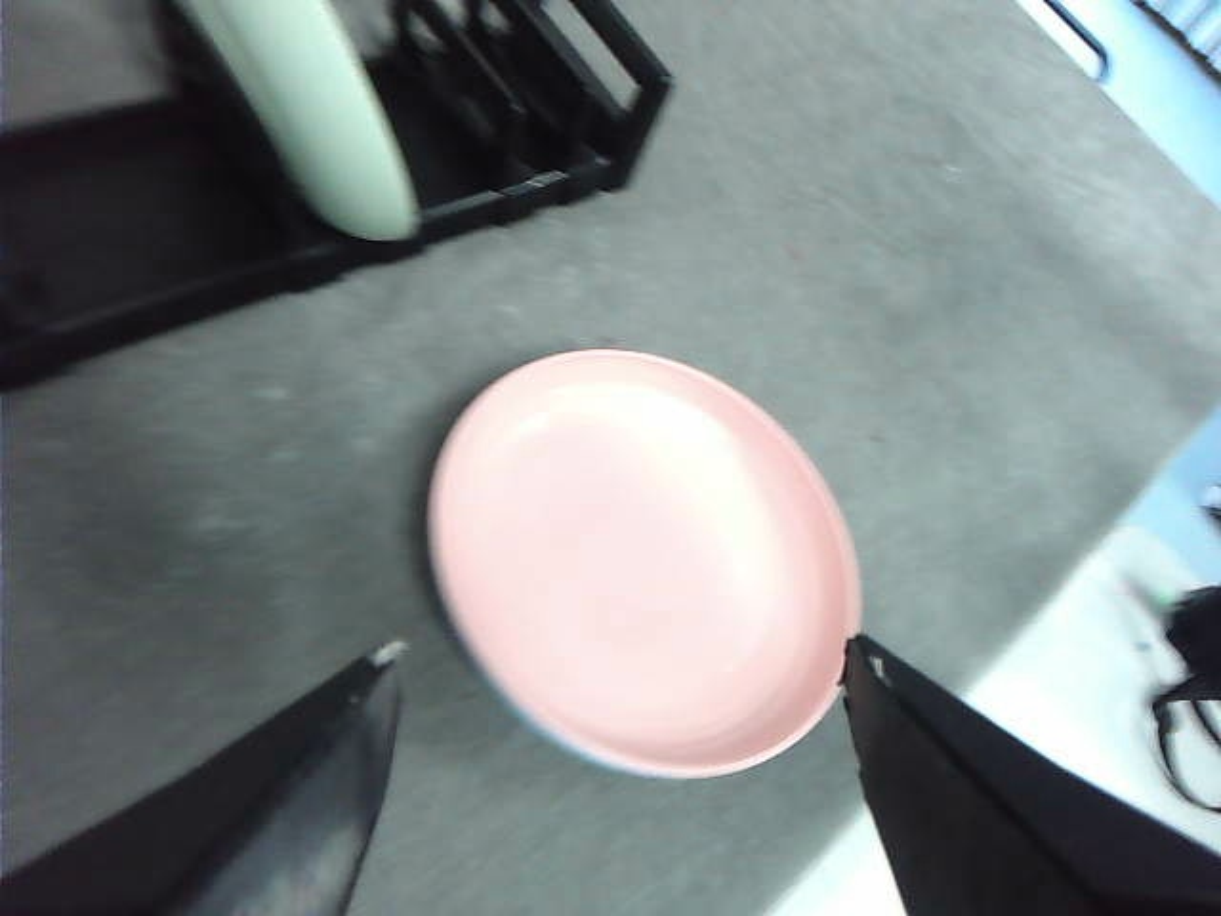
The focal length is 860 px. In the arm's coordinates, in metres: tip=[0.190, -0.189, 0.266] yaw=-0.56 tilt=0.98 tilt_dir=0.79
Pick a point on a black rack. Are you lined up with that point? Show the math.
Black rack: at (155, 218)
Going straight down, the gripper lands at: (426, 895)
Gap right in the picture: about -0.159 m
Gap up in the picture: about 0.271 m
Picture right, in the arm's axes = (cos(yaw), sin(yaw)) = (cos(-0.56), sin(-0.56)) = (0.847, -0.531)
Picture up, in the arm's axes = (-sin(yaw), cos(yaw)) = (0.531, 0.847)
Move = gap right * picture right + gap up * picture up = -0.159 * (0.847, -0.531) + 0.271 * (0.531, 0.847) = (0.009, 0.314) m
Goal = tip + move = (0.190, -0.189) + (0.009, 0.314) = (0.199, 0.125) m
Length of the move = sqrt(0.009^2 + 0.314^2) = 0.314 m
Lined up (within 0.02 m)? 0.314 >= 0.02, so no
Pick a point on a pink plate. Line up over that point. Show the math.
Pink plate: at (645, 562)
Going straight down, the gripper lands at: (426, 895)
Gap right in the picture: about 0.082 m
Gap up in the picture: about 0.141 m
Picture right, in the arm's axes = (cos(yaw), sin(yaw)) = (cos(-0.56), sin(-0.56)) = (0.847, -0.531)
Picture up, in the arm's axes = (-sin(yaw), cos(yaw)) = (0.531, 0.847)
Move = gap right * picture right + gap up * picture up = 0.082 * (0.847, -0.531) + 0.141 * (0.531, 0.847) = (0.144, 0.076) m
Goal = tip + move = (0.190, -0.189) + (0.144, 0.076) = (0.334, -0.113) m
Length of the move = sqrt(0.144^2 + 0.076^2) = 0.163 m
Lined up already (within 0.02 m)? 0.163 >= 0.02, so no
